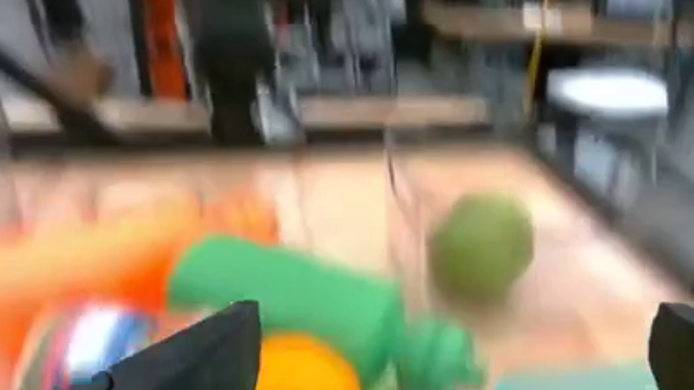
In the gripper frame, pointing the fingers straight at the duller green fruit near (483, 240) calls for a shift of 5cm right and 8cm down.
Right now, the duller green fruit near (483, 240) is 28cm from the gripper tips.
